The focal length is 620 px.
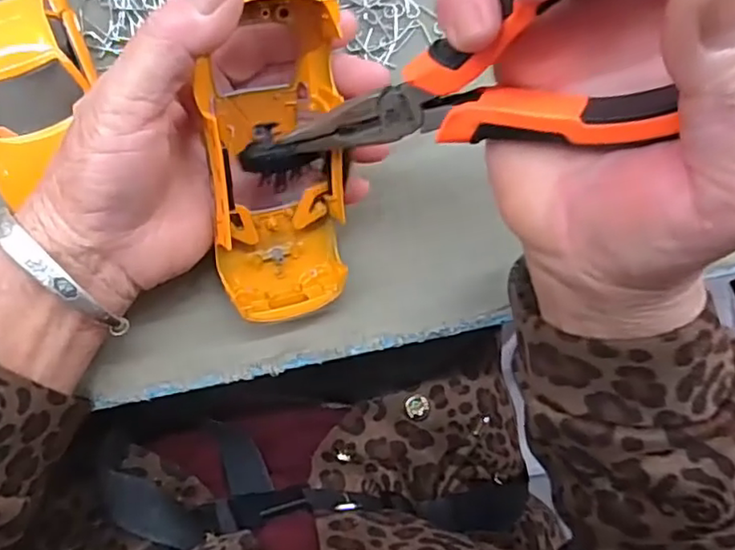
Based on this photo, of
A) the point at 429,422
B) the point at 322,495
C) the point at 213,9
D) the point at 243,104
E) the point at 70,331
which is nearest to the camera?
the point at 213,9

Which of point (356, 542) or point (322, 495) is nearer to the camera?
point (356, 542)

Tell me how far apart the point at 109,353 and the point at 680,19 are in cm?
23.6

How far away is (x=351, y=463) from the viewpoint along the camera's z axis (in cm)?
34.5

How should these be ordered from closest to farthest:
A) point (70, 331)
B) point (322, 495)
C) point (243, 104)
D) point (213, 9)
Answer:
point (213, 9) < point (70, 331) < point (243, 104) < point (322, 495)

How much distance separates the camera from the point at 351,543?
25.4 cm

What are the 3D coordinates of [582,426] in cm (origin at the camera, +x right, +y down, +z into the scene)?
(7.8, 5.6, 24.8)

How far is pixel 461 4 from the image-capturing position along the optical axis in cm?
16.6

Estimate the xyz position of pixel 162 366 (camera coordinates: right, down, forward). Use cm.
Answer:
(-9.3, 4.1, 27.1)

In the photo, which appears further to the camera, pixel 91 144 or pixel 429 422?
pixel 429 422

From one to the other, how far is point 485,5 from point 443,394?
0.284m

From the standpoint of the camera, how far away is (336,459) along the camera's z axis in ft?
1.130

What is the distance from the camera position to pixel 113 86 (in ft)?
0.607

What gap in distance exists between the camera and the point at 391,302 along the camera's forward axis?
0.300 m

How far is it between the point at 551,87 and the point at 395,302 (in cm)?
13.6

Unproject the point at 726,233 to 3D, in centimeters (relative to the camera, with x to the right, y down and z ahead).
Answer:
(8.3, -1.0, 15.9)

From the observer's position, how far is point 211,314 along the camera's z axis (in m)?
0.275

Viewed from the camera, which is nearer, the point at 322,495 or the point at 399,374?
the point at 322,495

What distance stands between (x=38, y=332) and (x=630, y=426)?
215 millimetres

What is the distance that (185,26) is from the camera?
0.182 metres

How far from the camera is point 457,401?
413 millimetres

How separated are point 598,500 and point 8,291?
0.797 ft

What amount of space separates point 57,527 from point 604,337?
0.908 feet
